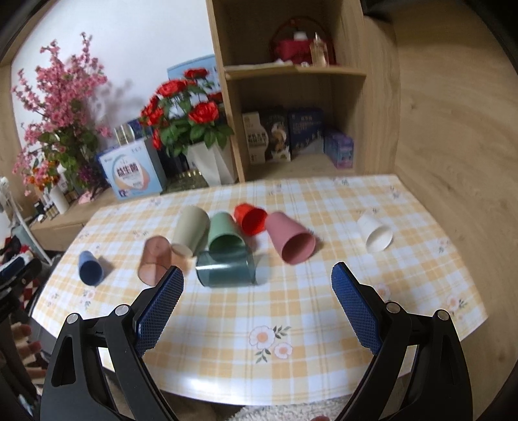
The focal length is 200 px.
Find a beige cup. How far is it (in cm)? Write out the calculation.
Location: (191, 232)
Edge pixels: (182, 256), (200, 207)
Size in pixels = sqrt((200 - 182)^2 + (256 - 207)^2) = 52 px
True size: about 11.8 cm
Depth = focal length * true size / size in pixels = 200 * 11.8 / 52 = 45.4 cm
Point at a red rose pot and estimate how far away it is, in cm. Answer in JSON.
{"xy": [194, 129], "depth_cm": 51.3}
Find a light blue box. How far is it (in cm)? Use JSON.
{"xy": [132, 175], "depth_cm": 73.2}
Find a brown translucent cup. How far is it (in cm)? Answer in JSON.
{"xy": [155, 259], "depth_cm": 34.1}
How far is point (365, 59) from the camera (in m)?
0.388
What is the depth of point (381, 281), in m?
0.301
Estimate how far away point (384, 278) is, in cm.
30.3
